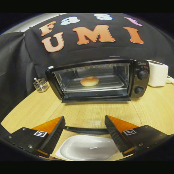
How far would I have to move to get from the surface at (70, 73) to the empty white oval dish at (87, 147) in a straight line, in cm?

39 centimeters

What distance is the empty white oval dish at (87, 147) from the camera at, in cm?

Roughly 14 centimeters.

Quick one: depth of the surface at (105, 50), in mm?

It's roughly 666 millimeters from the lens.

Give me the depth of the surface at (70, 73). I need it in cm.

It's about 41 centimeters away.

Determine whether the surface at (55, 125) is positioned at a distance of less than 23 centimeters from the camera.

Yes

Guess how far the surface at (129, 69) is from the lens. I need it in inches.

About 9 inches from the camera.

